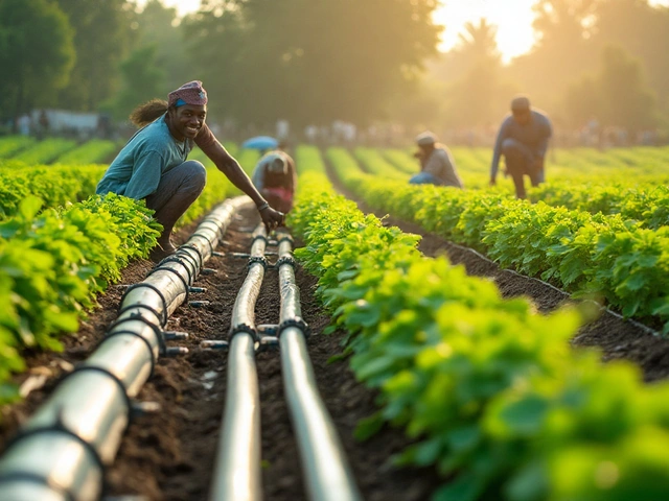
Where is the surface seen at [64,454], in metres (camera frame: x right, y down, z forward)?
(-0.93, 0.71, 2.73)

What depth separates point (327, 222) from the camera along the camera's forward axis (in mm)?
7152

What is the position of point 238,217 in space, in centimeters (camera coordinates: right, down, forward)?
(-186, -64, 1541)

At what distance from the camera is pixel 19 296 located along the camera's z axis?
3371 millimetres

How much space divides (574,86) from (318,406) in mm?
63624

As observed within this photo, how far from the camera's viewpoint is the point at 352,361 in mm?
3521

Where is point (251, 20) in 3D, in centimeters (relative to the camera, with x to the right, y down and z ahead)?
(-584, -1620, 5559)

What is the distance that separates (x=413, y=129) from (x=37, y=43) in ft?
92.9

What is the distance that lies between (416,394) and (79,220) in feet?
10.6

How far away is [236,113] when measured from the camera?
178ft

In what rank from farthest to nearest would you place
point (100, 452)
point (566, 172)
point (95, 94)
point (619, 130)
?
point (95, 94) > point (619, 130) > point (566, 172) > point (100, 452)

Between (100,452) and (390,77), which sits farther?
(390,77)

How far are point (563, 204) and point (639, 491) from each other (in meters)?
10.6

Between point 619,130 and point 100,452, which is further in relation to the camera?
point 619,130

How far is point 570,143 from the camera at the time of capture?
52.3 m

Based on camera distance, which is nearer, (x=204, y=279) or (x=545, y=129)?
(x=204, y=279)

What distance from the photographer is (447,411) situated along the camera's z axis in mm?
2562

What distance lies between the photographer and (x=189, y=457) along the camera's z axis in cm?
356

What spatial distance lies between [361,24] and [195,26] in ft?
38.0

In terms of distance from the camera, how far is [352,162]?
3859 cm

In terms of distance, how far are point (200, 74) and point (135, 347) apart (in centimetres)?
5409

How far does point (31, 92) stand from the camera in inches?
2044

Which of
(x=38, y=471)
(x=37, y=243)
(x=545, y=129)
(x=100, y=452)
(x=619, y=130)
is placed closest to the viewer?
(x=38, y=471)
